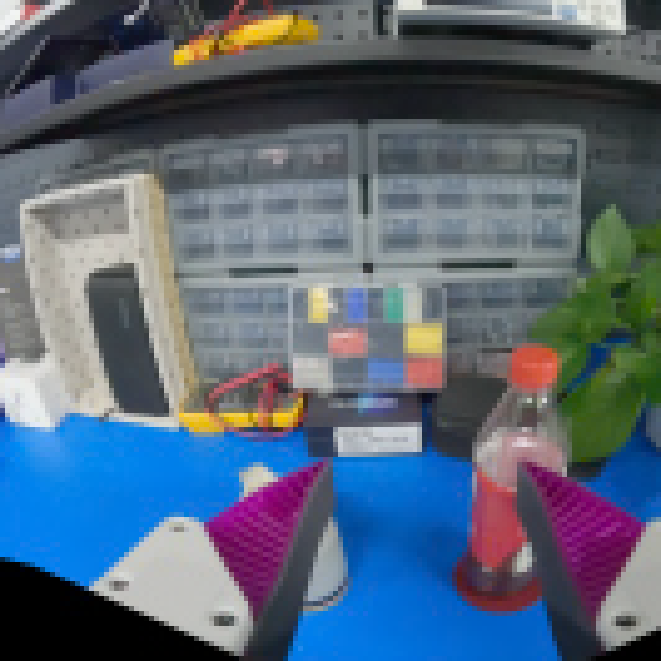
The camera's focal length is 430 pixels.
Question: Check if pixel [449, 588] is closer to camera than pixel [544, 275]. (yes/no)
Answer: yes

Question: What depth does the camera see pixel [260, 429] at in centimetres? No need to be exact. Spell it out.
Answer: fifty-five centimetres

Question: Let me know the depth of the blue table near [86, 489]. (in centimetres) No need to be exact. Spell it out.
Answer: forty-six centimetres

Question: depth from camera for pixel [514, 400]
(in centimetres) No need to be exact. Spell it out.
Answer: twenty-three centimetres

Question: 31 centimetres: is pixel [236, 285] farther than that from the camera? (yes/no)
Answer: yes

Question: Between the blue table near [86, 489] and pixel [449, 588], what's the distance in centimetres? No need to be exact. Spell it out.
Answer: forty-four centimetres

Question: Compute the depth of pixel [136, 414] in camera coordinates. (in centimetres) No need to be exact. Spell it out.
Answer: fifty-nine centimetres

